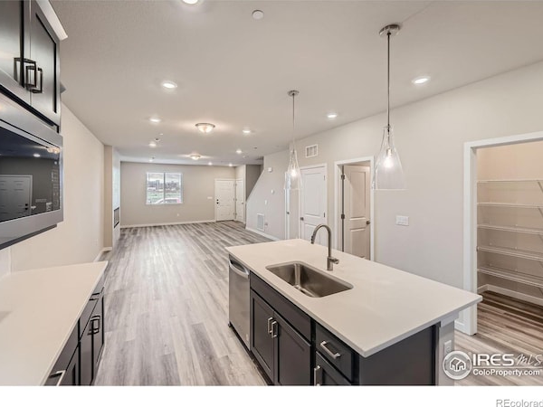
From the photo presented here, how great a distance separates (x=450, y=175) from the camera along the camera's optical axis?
9.07 ft

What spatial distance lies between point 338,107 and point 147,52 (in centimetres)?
239

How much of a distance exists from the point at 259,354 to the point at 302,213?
3651 millimetres

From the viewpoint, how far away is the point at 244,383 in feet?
6.12

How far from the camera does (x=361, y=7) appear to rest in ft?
4.87

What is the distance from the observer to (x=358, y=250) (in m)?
4.65

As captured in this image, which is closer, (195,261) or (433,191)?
(433,191)

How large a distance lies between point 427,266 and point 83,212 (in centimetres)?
520

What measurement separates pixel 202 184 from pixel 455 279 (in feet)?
32.0

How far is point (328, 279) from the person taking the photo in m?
1.87

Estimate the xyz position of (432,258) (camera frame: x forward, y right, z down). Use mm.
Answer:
(2937, 1962, 670)

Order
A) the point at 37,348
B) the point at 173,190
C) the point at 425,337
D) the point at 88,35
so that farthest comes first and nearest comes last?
the point at 173,190, the point at 88,35, the point at 425,337, the point at 37,348

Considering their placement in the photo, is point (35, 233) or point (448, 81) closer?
point (35, 233)

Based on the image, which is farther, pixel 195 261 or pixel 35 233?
pixel 195 261

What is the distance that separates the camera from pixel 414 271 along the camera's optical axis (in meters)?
3.14

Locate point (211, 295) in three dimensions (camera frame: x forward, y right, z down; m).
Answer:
(3.41, -0.89, 1.35)

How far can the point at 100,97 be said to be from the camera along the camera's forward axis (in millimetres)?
2780

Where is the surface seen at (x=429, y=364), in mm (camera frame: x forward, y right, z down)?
(1319, 867, 884)

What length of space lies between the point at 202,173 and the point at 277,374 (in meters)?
9.97

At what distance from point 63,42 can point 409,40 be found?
264 centimetres

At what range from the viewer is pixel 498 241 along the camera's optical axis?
3.58 meters

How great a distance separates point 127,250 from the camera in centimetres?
582

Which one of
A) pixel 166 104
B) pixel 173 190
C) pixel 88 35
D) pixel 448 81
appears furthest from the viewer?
pixel 173 190
